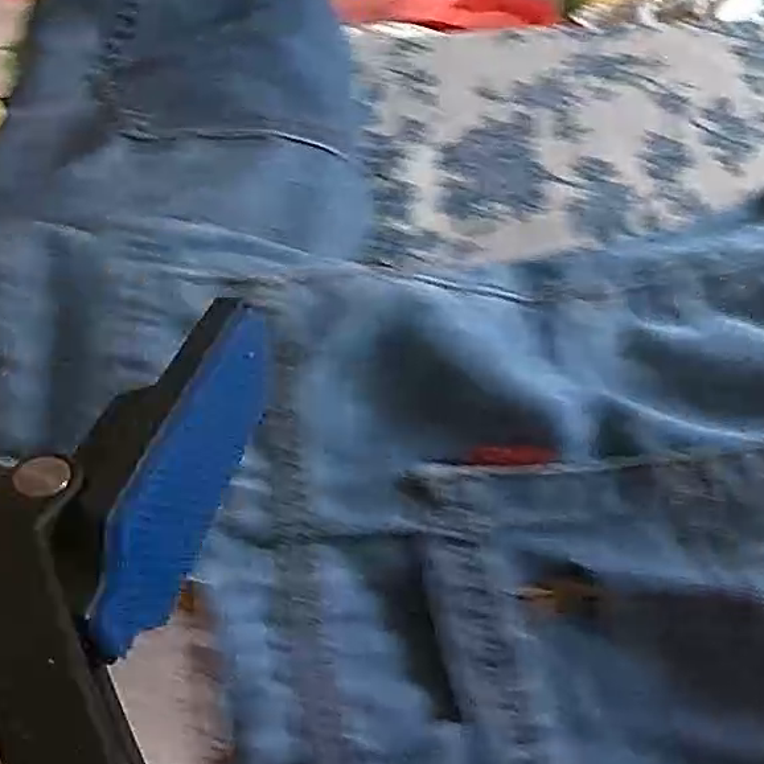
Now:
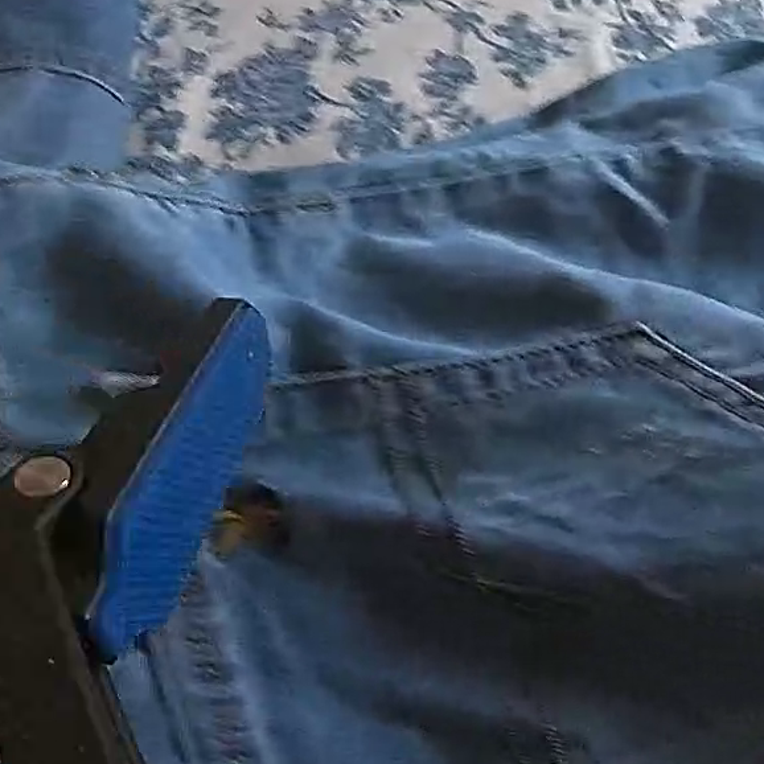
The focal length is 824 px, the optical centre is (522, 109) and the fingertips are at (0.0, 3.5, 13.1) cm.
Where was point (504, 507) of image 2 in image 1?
out of view
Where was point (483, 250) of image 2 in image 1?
[747, 339]
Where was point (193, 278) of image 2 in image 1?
[510, 372]
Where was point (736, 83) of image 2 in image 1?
out of view
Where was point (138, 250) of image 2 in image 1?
[456, 345]
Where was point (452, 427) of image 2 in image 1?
[741, 506]
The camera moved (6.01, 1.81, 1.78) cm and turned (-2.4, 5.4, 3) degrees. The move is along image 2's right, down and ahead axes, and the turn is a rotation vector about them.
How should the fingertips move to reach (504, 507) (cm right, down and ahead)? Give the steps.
Match in image 1: out of view, so can't triangulate
Depth by eye ~ 16.8 cm
Right of the camera ~ -0.4 cm
Down from the camera ~ 8.9 cm
Offset = (right, down, depth) - fingertips = (-0.4, 8.9, 16.8) - (0.0, 3.5, 13.1) = (-0.4, 5.4, 3.7) cm
If I closed now, would that point be between the fingertips? no
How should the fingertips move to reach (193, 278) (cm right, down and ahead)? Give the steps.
Match in image 1: (510, 372)
Lens distortion: too large to triangulate
Depth by eye ~ 18.7 cm
Right of the camera ~ -8.0 cm
Down from the camera ~ 4.1 cm
Offset = (right, down, depth) - fingertips = (-8.0, 4.1, 18.7) - (0.0, 3.5, 13.1) = (-8.0, 0.6, 5.6) cm
If I closed now, would that point be between the fingertips? no
